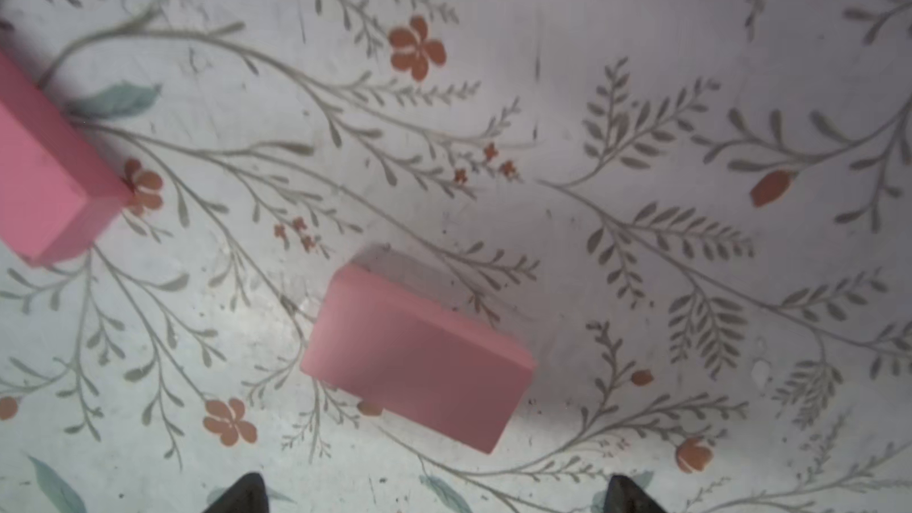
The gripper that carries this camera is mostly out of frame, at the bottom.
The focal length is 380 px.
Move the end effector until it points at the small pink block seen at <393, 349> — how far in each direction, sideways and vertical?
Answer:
Go 1.2 cm to the left and 2.7 cm up.
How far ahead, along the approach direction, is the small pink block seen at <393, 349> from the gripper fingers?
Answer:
Around 2.1 cm forward.
